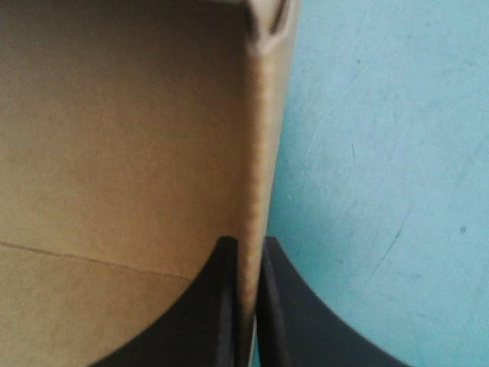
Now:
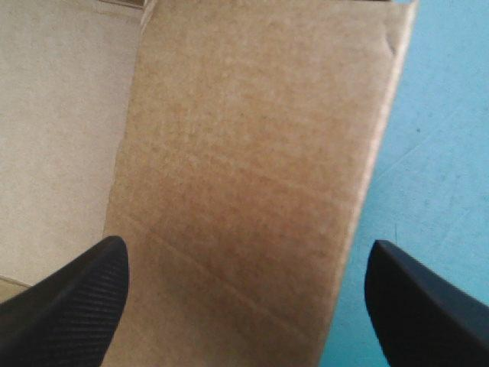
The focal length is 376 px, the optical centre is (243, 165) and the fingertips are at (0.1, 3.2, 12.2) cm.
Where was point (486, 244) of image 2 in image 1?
[430, 150]
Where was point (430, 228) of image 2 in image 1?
[382, 143]
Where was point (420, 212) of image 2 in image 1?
[371, 130]
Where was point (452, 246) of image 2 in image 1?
[403, 157]
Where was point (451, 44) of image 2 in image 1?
out of view
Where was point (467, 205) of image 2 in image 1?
[408, 118]
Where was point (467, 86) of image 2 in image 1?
[391, 21]
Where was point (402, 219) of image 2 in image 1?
[357, 139]
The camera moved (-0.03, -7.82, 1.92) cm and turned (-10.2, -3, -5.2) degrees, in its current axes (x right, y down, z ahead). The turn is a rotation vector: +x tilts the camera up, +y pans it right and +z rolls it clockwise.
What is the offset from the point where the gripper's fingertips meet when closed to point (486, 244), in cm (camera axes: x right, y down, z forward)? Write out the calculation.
Same point in image 1: (430, 150)
Lens distortion: small
Without the rotation = (430, 150) rotated by (10.2, 3, 5.2) degrees = (463, 99)
Parallax in y = 99 - 244 = -145 px
Pixels from centre = 99 - 165 = -66 px
Depth = (focal length * move down - pixels from centre * move ahead) / parallax = (376 * (-7.82) - (-66) * 1.92) / (-145) = (-2940.32 - (-126.72)) / (-145) = -2813.6 / (-145) = 19.4 cm
Right of the camera ~ 12.4 cm
Down from the camera ~ 4.0 cm
From the fingertips = (right, down, depth) - fingertips = (12.4, 4.0, 19.4) - (0.1, 3.2, 12.2) = (12.3, 0.8, 7.2) cm
Would the fingertips close on that exact spot? no
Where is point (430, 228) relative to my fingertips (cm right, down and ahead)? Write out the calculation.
Same point in image 1: (382, 143)
Lens distortion: small
Without the rotation = (382, 143) rotated by (10.2, 3, 5.2) degrees = (413, 88)
Parallax in y = 88 - 228 = -140 px
Pixels from centre = 88 - 165 = -77 px
Depth = (focal length * move down - pixels from centre * move ahead) / parallax = (376 * (-7.82) - (-77) * 1.92) / (-140) = (-2940.32 - (-147.84)) / (-140) = -2792.48 / (-140) = 19.9 cm
Right of the camera = (x - centre x) * depth / focal length = (430 - 243) * 19.9 / 376 = 9.9 cm
Down from the camera = (y - centre y) * depth / focal length = (228 - 165) * 19.9 / 376 = 3.3 cm
From the fingertips = (right, down, depth) - fingertips = (9.9, 3.3, 19.9) - (0.1, 3.2, 12.2) = (9.8, 0.1, 7.7) cm
Would the fingertips close on that exact spot? no
